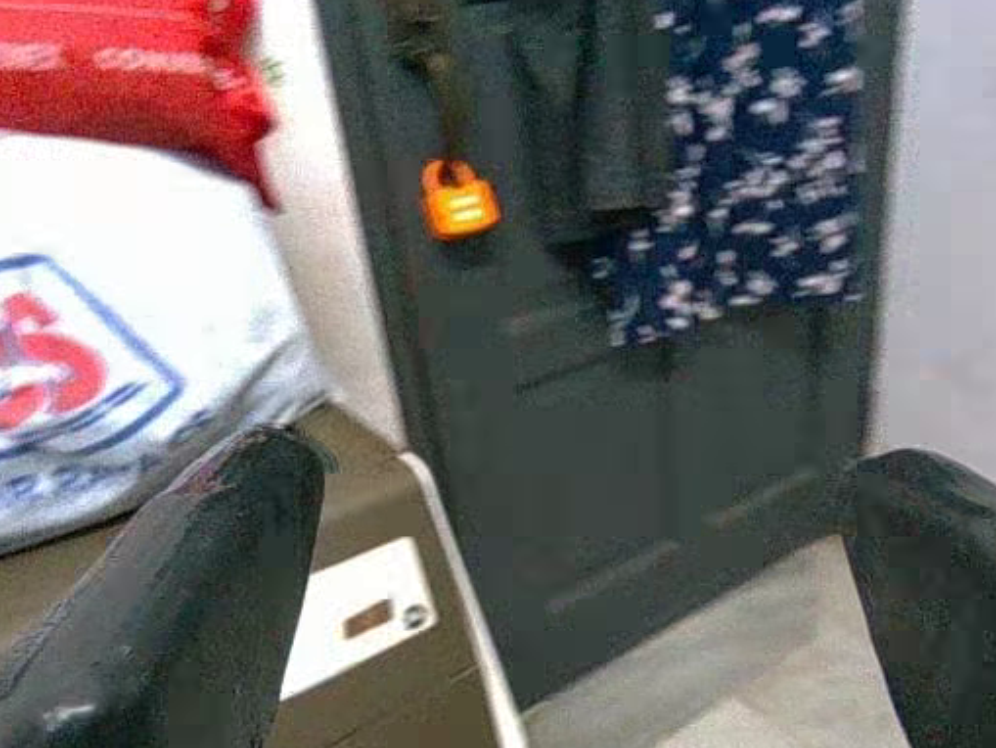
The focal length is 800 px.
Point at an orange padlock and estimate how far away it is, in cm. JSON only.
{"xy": [456, 196], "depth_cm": 80.4}
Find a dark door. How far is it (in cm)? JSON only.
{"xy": [670, 365], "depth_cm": 105.2}
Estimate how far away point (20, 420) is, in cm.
38.0
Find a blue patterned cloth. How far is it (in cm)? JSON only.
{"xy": [758, 138], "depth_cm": 95.5}
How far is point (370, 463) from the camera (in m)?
0.435
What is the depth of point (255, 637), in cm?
7.8
